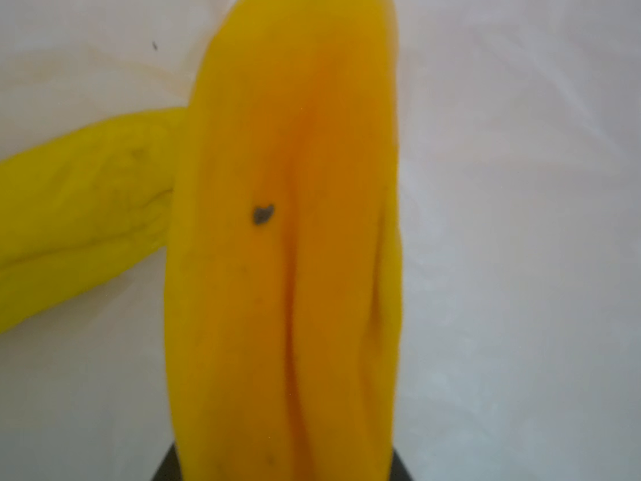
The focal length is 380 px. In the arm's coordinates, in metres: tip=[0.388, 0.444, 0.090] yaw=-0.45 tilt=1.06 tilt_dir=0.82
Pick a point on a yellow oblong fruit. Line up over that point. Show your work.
Yellow oblong fruit: pixel (55, 219)
Spot straight below the gripper: (282, 439)
Gap right in the image ≈ -0.066 m
Gap up in the image ≈ 0.060 m
Image right, in the arm's axes = (cos(yaw), sin(yaw)) = (cos(-0.45), sin(-0.45)) = (0.900, -0.435)
Image up, in the arm's axes = (-sin(yaw), cos(yaw)) = (0.435, 0.900)
Move = gap right × image right + gap up × image up = -0.066 × (0.900, -0.435) + 0.060 × (0.435, 0.900) = (-0.033, 0.083) m
New position = tip + move = (0.388, 0.444) + (-0.033, 0.083) = (0.355, 0.527) m
Distance to move = √((-0.033)² + 0.083²) = 0.089 m
Already lined up (within 0.02 m)? 0.089 ≥ 0.02, so no
